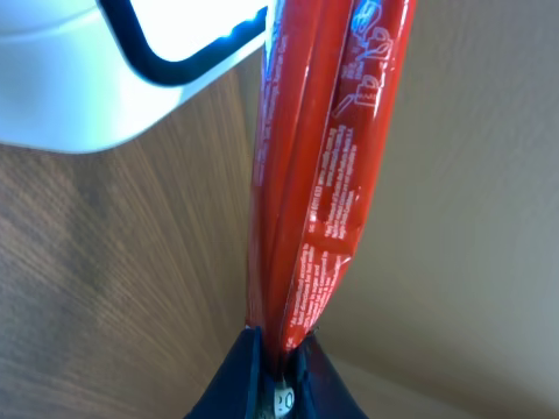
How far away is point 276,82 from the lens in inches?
2.98

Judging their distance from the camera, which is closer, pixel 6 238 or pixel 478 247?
pixel 6 238

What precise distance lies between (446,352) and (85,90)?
1.859 feet

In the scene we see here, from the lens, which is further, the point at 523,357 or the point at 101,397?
the point at 523,357

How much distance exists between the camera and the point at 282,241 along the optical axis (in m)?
0.079

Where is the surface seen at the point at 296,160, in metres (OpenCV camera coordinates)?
(0.003, -0.010, 0.076)

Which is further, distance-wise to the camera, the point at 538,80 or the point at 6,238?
the point at 538,80

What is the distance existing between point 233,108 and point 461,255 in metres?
0.248

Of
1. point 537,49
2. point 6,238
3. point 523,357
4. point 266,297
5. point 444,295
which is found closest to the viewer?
point 266,297

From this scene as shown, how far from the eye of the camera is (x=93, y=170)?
16.9cm

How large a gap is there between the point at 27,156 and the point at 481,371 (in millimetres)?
604

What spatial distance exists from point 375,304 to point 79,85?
473 mm

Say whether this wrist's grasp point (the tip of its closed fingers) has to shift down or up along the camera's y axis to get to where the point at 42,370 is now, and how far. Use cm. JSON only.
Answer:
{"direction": "down", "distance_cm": 4.2}

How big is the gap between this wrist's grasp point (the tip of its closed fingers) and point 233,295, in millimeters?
340

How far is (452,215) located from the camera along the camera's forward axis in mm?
317

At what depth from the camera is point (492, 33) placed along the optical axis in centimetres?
20.4

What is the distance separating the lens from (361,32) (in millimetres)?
70

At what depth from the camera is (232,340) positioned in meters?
0.483

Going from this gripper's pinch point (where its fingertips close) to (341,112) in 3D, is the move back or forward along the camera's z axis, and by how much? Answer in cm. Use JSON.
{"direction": "back", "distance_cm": 2.2}

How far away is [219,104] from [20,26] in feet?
0.626

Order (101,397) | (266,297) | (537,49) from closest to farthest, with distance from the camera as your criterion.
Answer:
1. (266,297)
2. (537,49)
3. (101,397)

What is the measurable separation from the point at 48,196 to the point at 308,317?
4.86 inches

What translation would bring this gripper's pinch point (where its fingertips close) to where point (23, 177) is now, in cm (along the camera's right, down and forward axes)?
(-9.4, -4.6, 4.3)

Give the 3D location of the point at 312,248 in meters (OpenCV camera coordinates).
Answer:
(0.007, 0.008, 0.079)

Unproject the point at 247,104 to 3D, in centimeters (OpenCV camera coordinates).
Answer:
(-2.5, -8.2, 29.4)

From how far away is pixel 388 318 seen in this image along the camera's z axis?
51.0 centimetres

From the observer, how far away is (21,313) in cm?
15.6
